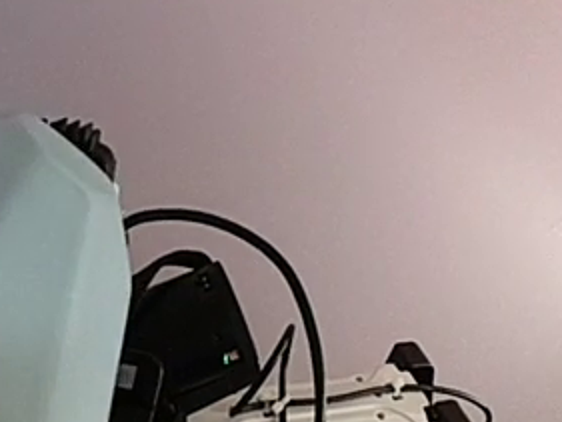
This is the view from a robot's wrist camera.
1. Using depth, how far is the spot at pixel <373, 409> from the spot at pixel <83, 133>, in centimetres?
Around 28.5 centimeters
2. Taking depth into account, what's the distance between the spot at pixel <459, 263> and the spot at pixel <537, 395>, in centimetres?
Around 20.3 centimeters
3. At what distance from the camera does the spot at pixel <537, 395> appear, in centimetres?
Around 78.6 centimeters
